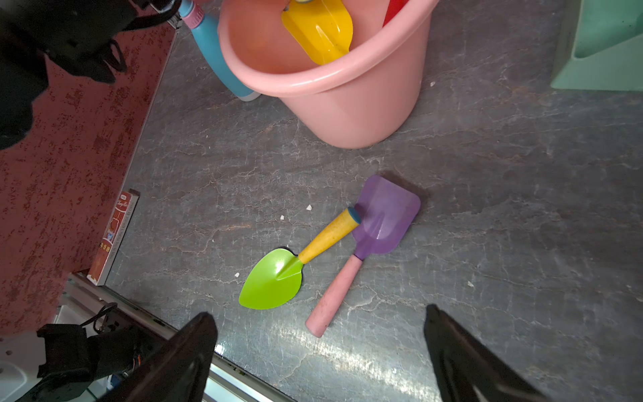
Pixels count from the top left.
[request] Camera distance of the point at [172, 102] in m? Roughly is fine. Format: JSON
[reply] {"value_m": 0.56}
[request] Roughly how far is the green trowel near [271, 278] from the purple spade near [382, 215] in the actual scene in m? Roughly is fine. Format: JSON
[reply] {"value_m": 0.19}
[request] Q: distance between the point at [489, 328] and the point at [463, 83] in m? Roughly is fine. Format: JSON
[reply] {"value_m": 0.28}
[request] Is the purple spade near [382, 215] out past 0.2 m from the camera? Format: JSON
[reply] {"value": true}
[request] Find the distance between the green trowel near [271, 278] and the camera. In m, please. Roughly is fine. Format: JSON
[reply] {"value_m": 0.34}
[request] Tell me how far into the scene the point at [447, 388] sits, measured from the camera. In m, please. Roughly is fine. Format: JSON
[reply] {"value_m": 0.08}
